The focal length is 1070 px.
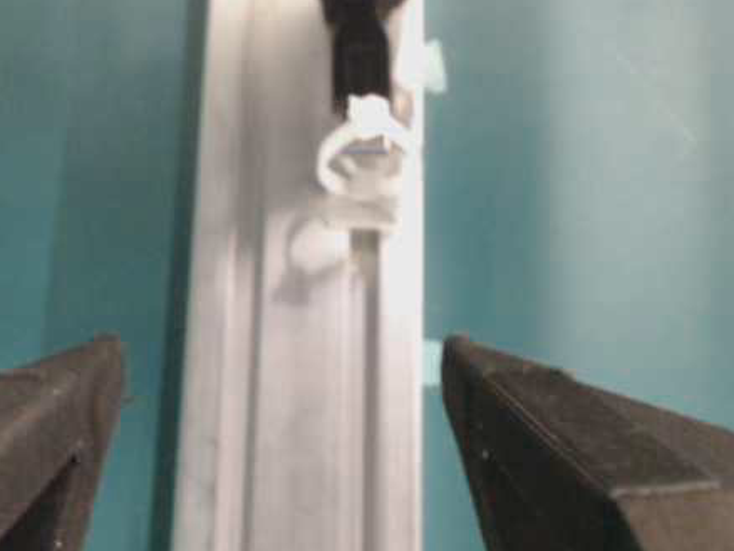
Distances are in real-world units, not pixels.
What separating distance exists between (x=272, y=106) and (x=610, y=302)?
111 millimetres

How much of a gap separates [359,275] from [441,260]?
33 mm

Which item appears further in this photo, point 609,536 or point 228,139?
point 228,139

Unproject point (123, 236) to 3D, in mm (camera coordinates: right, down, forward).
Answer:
(-71, -11, 308)

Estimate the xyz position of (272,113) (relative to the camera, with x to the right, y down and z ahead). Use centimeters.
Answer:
(-2.7, -4.6, 30.3)

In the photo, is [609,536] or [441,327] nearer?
[609,536]

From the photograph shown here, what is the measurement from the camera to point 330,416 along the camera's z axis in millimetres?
271

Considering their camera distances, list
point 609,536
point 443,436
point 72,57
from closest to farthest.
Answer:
point 609,536
point 443,436
point 72,57

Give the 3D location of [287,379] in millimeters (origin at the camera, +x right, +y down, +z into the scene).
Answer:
(-20, 27, 272)

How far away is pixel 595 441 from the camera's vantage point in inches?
3.93

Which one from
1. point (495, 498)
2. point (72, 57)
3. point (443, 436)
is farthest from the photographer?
point (72, 57)

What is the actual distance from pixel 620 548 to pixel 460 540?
0.203 metres

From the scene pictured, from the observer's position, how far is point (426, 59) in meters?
0.331

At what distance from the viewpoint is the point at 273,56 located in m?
0.311

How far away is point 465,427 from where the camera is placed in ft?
0.466

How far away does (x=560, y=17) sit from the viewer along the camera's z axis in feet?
1.108

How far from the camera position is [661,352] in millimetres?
303

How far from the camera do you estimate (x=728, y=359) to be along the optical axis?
0.303 m

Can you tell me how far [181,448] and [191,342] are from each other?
27 millimetres

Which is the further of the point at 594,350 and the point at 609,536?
the point at 594,350

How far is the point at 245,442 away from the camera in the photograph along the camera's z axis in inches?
10.41

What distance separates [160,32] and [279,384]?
126 mm
